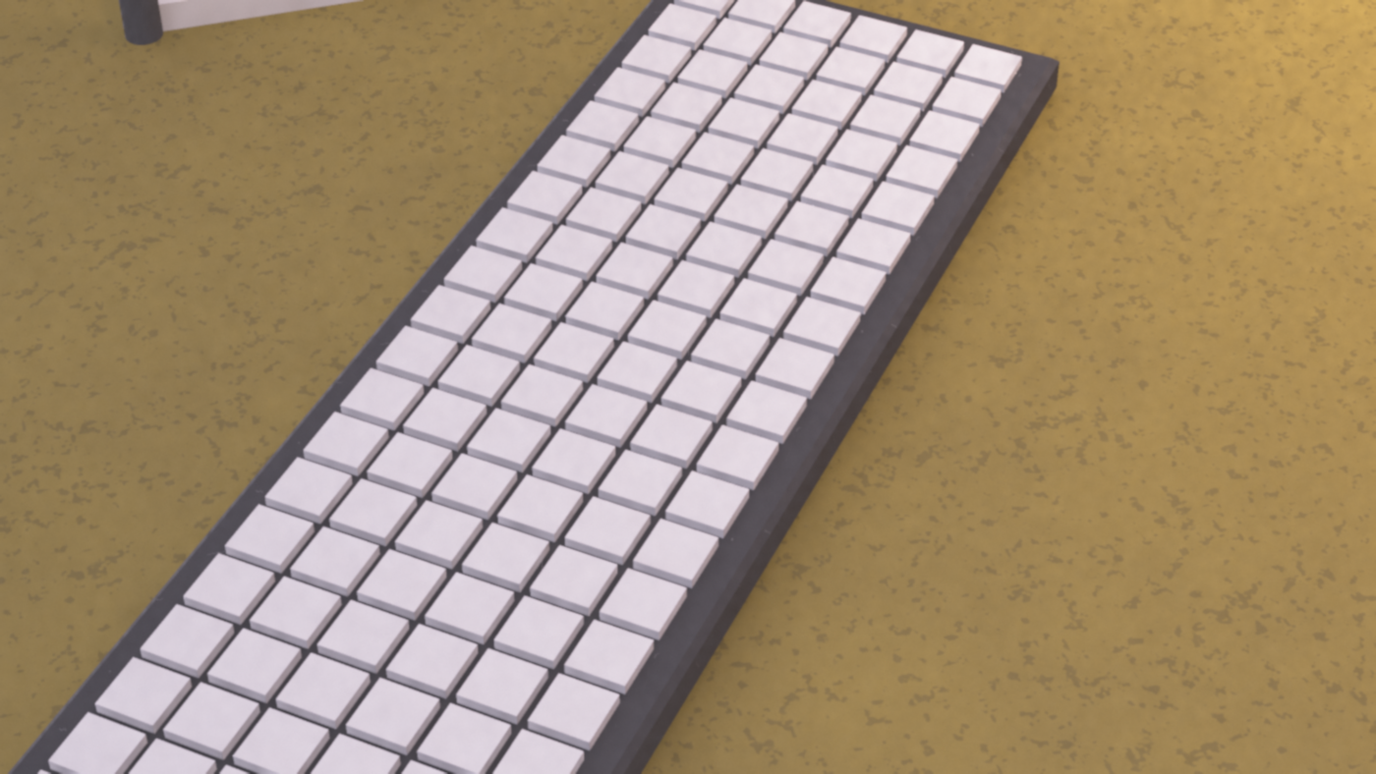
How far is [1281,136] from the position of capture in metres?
0.812

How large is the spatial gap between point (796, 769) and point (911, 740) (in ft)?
0.096

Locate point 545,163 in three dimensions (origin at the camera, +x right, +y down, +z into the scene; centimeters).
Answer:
(-4.2, -6.6, 77.4)

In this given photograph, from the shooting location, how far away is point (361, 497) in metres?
0.672

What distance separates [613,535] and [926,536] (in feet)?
0.275

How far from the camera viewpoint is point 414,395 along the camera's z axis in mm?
700

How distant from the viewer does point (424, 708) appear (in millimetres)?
620

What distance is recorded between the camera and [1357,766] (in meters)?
0.628

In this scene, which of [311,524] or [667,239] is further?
[667,239]

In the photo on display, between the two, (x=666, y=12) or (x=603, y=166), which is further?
(x=666, y=12)

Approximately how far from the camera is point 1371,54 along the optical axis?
0.844m

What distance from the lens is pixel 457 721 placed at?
0.617 metres

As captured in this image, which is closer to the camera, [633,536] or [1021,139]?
[633,536]

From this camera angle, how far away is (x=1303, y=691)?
646 mm

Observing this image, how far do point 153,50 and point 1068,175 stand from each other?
29.4 cm

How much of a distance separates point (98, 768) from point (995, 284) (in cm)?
29.6

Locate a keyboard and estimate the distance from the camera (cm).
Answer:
(578, 415), 69.4 cm

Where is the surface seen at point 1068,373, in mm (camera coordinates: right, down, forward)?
(106, -4, 731)
